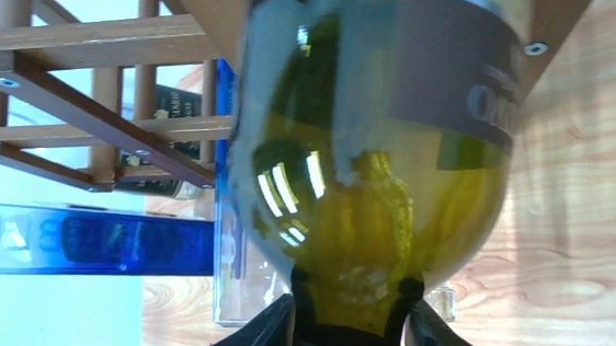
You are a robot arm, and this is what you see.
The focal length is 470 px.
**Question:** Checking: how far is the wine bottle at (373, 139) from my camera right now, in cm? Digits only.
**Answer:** 10.8

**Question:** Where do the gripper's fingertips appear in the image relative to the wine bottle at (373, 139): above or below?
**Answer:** below

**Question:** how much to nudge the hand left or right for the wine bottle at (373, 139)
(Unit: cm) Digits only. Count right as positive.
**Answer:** 0.7

